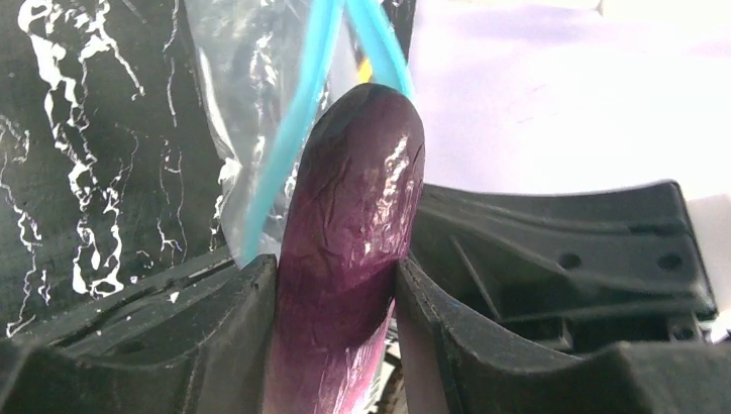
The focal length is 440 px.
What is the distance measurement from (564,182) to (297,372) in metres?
0.636

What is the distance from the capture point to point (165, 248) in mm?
378

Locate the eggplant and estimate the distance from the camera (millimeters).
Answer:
(354, 221), 133 millimeters

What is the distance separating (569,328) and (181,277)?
0.341 meters

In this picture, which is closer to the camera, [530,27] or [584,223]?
[584,223]

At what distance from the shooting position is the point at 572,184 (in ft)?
2.197

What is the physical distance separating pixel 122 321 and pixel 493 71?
0.603 m

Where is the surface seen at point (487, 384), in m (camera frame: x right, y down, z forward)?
(0.016, 0.023, 0.057)

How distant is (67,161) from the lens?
0.283 metres

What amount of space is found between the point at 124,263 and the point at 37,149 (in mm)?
116

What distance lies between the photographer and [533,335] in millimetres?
191

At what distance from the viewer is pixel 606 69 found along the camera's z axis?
608mm

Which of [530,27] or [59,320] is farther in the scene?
[530,27]

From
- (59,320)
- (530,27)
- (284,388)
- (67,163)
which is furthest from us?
(530,27)

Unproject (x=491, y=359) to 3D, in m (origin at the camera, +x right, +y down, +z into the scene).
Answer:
(0.018, 0.022, 0.064)

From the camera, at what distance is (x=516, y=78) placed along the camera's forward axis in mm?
670

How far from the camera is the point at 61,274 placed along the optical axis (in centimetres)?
30.1

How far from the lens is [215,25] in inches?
14.14
